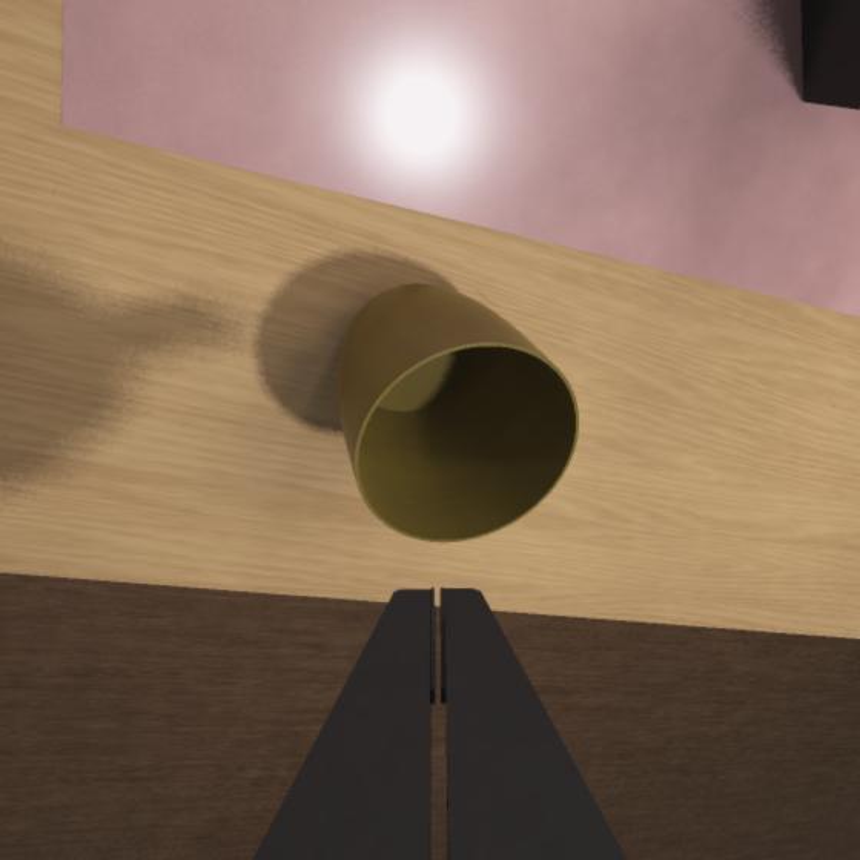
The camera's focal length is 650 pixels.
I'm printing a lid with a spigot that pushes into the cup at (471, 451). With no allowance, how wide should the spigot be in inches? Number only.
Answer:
2.7
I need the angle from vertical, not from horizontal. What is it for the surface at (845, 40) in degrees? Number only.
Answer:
0
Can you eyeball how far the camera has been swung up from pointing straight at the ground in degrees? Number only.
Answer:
35
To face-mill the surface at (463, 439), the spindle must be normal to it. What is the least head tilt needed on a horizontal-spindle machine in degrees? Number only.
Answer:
8
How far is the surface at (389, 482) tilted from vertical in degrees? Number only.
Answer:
3
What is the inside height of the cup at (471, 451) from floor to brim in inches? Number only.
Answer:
2.8
